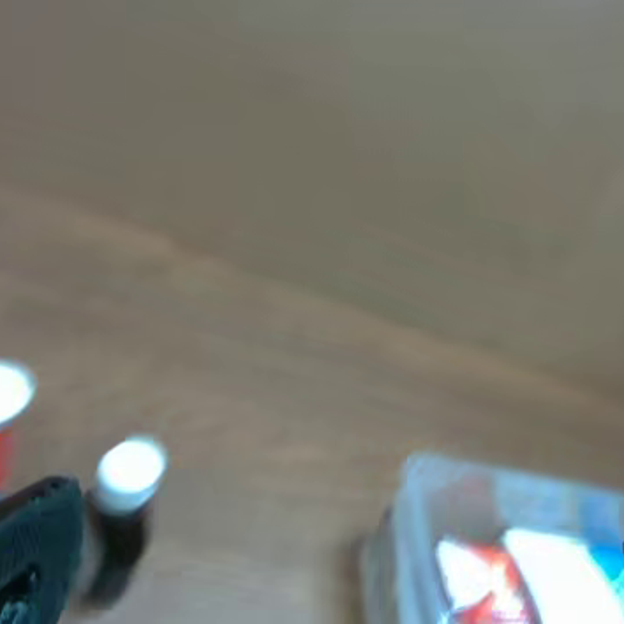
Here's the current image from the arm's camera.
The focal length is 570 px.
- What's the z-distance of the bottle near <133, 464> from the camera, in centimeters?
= 30.1
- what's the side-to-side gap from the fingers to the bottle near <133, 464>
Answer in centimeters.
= left: 11.6
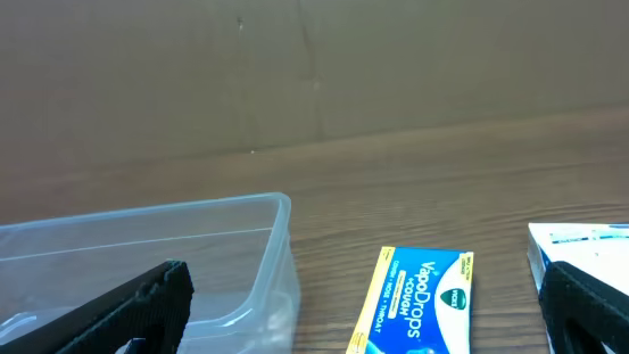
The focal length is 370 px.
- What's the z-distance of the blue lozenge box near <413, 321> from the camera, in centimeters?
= 25.7
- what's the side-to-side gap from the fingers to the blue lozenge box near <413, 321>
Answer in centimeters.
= right: 3.6
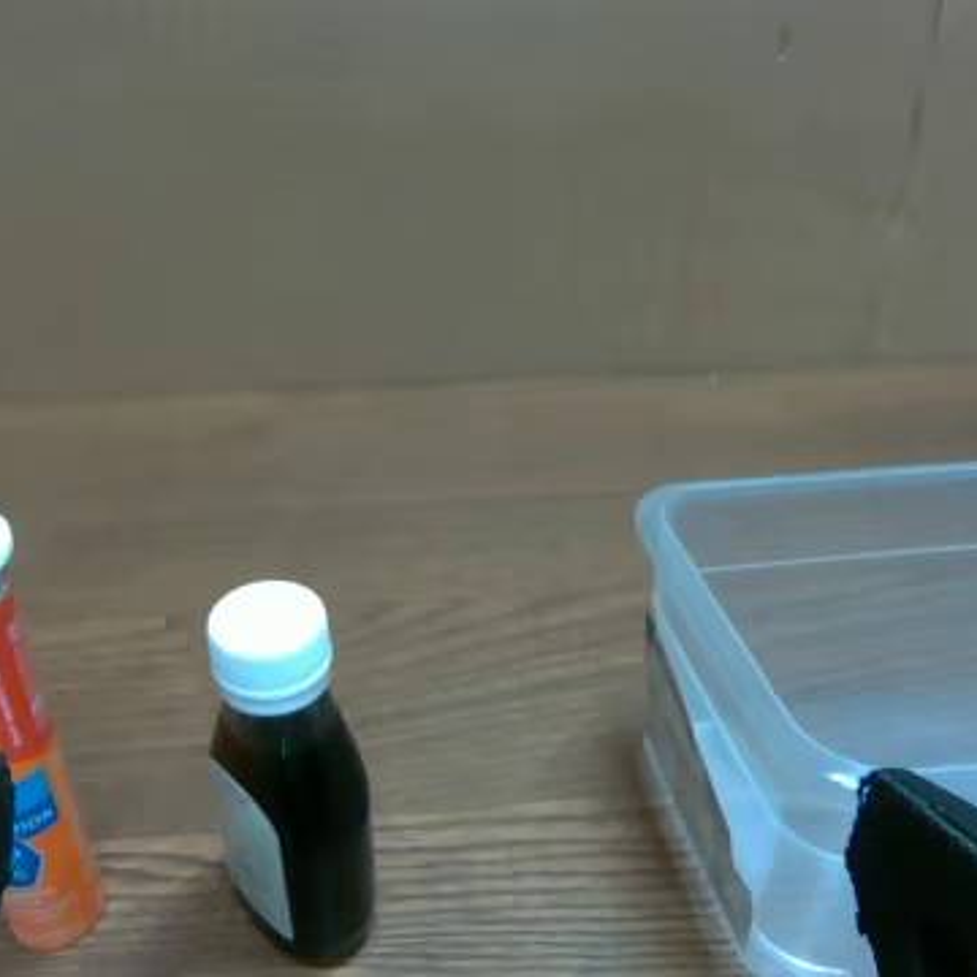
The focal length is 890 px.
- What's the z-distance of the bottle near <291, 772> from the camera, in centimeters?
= 22.0
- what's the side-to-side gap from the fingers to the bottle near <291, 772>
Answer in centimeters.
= left: 3.4
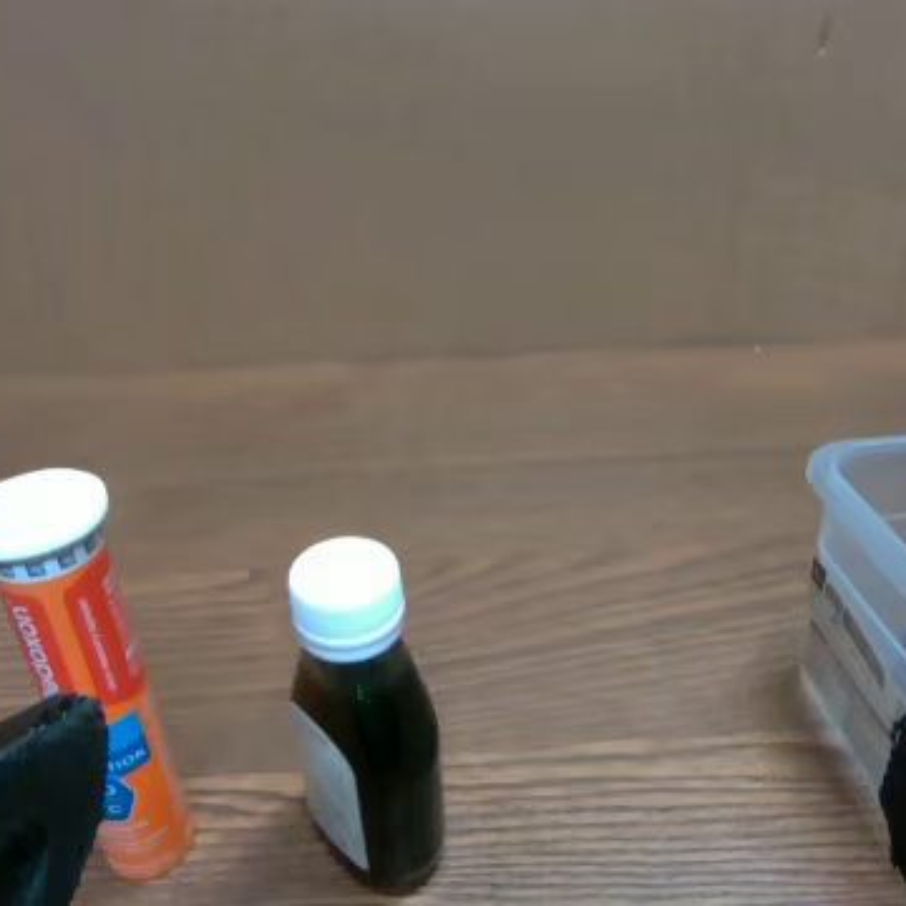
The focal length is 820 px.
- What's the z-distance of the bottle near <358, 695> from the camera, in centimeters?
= 21.8
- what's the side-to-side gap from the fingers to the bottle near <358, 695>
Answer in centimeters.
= left: 3.6
